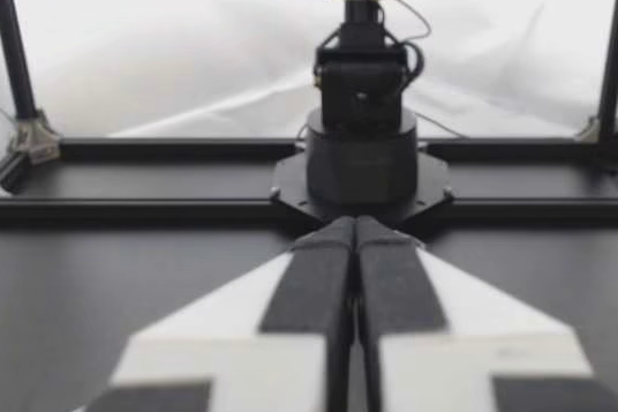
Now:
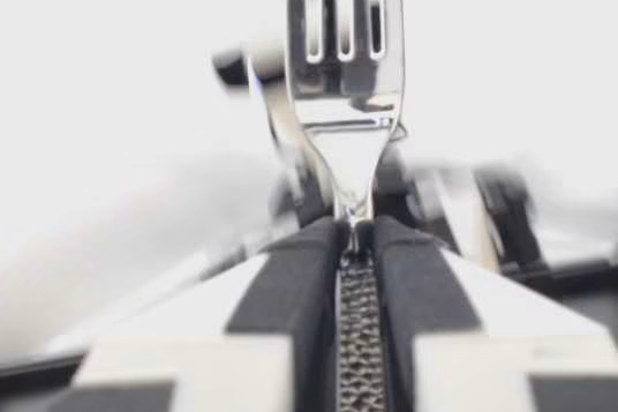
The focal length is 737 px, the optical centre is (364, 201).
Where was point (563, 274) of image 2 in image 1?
[530, 142]
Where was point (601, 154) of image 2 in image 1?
[586, 56]
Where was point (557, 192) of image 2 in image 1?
[546, 85]
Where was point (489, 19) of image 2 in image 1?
out of view
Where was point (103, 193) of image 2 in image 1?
[174, 20]
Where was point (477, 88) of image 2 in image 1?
out of view
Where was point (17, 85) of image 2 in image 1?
out of view
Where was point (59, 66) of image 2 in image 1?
out of view
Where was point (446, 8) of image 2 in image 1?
out of view
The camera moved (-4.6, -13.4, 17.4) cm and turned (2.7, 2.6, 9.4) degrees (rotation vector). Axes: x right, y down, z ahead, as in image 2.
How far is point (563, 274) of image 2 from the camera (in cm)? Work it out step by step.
Match in image 1: (530, 142)
Lens distortion: small
Without the rotation = (530, 142) rotated by (-2.7, -2.6, -9.4) degrees = (486, 154)
Parallax in y = 154 - 274 = -120 px
Pixels from centre = 154 - 201 = -47 px
Depth = (focal length * move down - pixels from centre * move ahead) / parallax = (737 * (-13.4) - (-47) * 17.4) / (-120) = (-9875.8 - (-817.8)) / (-120) = -9058 / (-120) = 75.5 cm
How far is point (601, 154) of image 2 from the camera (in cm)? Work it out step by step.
Match in image 1: (586, 56)
Lens distortion: small
Without the rotation = (586, 56) rotated by (-2.7, -2.6, -9.4) degrees = (525, 62)
Parallax in y = 62 - 154 = -92 px
Pixels from centre = 62 - 201 = -139 px
Depth = (focal length * move down - pixels from centre * move ahead) / parallax = (737 * (-13.4) - (-139) * 17.4) / (-92) = (-9875.8 - (-2418.6)) / (-92) = -7457.2 / (-92) = 81.1 cm
